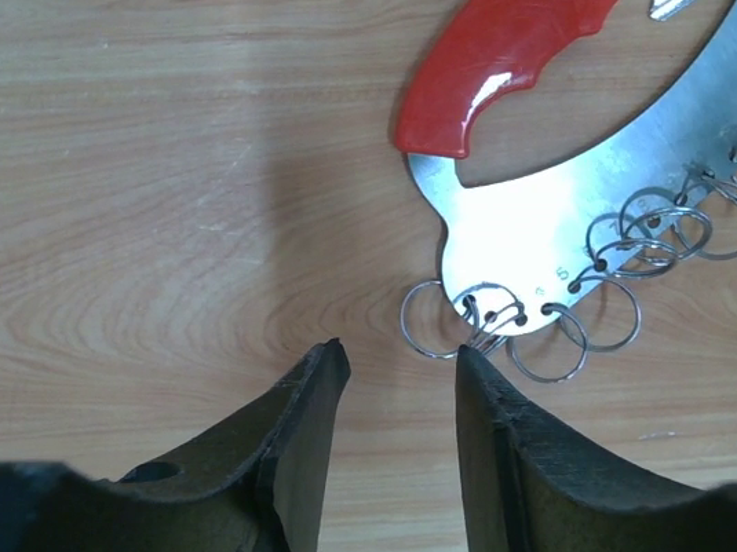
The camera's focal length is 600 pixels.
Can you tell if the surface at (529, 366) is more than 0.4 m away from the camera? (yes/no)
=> No
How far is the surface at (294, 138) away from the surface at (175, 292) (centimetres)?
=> About 5.5 cm
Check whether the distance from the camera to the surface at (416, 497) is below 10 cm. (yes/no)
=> No
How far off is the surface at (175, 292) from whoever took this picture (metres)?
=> About 0.170 m
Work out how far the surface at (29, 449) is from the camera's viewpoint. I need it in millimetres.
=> About 180 mm
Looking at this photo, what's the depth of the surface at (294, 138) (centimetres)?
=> About 16.1 cm
